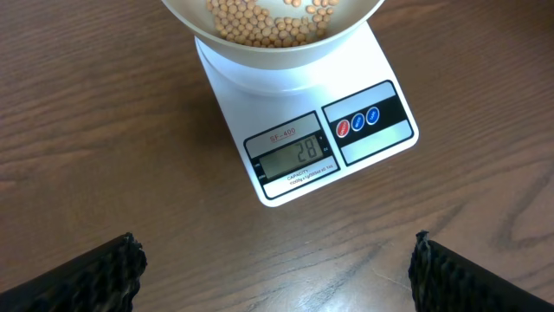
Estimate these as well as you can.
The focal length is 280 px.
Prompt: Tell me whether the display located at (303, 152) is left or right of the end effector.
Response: Right.

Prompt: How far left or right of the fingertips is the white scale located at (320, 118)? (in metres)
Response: 0.036 metres right, more or less.

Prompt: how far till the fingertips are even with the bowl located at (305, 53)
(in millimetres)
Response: Estimated 112 millimetres.

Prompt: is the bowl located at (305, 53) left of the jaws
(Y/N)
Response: N.

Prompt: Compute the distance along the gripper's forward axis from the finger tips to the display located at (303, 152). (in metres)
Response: Approx. 0.148 metres.

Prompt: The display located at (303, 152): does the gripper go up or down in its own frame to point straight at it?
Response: In the gripper's frame, pointing straight at the display located at (303, 152) requires the gripper to move down.

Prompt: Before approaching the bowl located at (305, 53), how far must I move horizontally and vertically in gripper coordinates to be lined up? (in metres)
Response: To line the gripper up with the bowl located at (305, 53) in its own frame, it should move 0.016 metres right and 0.053 metres up.

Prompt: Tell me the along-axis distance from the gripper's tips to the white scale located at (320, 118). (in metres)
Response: The white scale located at (320, 118) is 0.163 metres ahead.

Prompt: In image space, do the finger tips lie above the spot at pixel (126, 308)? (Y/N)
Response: Y.

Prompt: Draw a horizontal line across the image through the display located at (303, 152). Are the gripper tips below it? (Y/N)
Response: Y.

